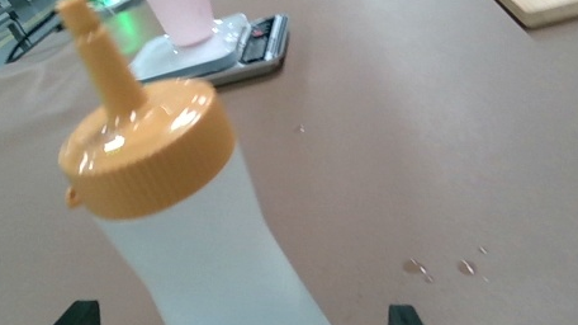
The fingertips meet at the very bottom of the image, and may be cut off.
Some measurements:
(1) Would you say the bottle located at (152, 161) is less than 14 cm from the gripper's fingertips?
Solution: Yes
